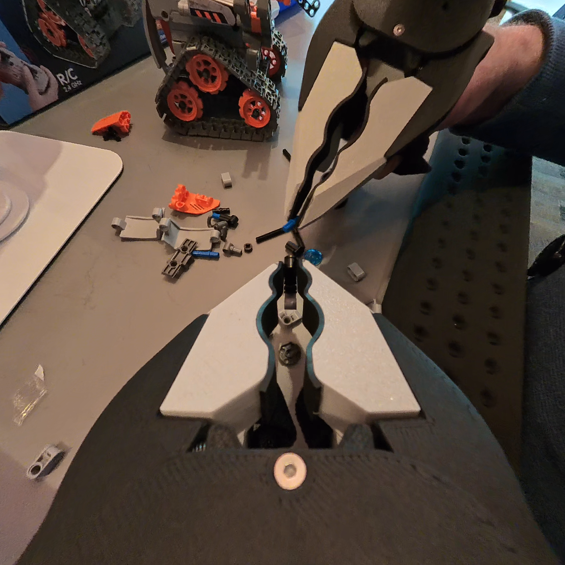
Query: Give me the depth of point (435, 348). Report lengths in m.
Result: 0.168
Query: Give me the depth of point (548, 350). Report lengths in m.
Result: 0.158
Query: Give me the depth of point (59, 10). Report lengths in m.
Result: 0.296
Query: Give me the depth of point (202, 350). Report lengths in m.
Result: 0.080
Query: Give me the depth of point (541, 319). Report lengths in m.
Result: 0.172
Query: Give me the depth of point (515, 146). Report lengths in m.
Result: 0.241
